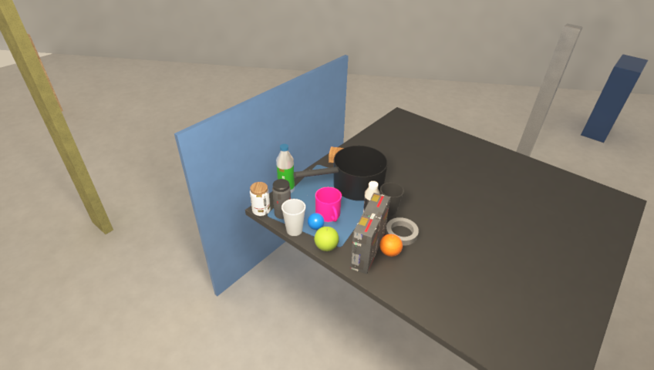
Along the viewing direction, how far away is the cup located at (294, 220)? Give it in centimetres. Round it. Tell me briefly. Around 130 centimeters.
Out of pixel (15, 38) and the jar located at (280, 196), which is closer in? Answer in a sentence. Pretty sure it's the jar located at (280, 196).
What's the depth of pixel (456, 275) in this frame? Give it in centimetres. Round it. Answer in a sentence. I'd say 124 centimeters.
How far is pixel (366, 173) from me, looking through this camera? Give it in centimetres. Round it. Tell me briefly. Depth: 162 centimeters.
